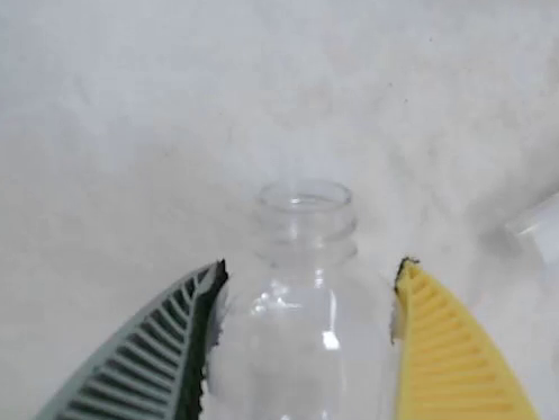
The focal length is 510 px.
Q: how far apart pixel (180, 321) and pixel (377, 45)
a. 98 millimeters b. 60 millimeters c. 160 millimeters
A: a
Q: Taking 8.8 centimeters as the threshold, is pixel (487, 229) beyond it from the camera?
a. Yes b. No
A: a
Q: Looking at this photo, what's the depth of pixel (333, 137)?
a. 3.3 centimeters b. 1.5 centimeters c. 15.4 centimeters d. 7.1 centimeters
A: c
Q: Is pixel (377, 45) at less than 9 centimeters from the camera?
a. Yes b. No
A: b
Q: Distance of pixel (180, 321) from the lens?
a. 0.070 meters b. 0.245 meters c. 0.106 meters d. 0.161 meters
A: c
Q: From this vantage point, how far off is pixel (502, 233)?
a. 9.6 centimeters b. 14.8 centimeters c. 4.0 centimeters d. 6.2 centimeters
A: b
